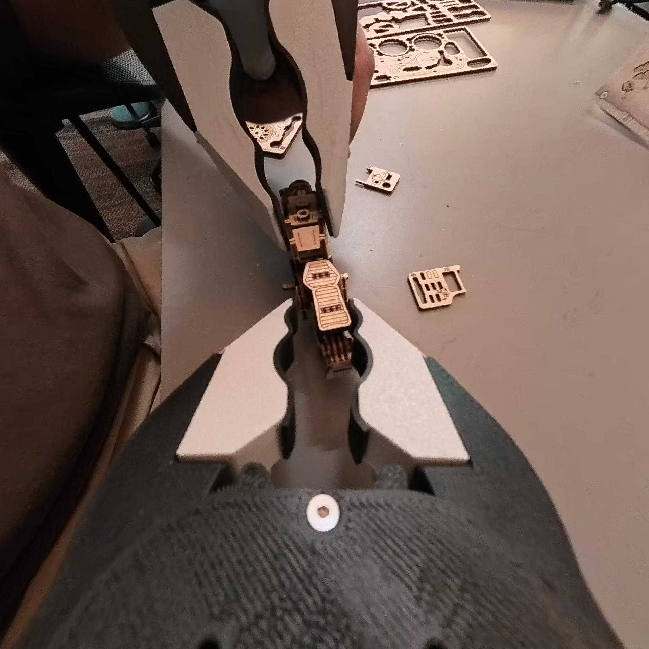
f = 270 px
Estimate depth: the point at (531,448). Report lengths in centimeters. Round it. 15 cm
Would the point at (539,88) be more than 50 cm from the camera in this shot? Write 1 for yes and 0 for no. 0
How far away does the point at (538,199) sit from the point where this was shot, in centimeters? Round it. 22 cm
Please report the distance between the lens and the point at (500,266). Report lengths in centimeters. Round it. 19 cm
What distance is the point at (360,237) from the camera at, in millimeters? 209 mm
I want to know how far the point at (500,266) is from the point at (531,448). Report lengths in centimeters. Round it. 12 cm
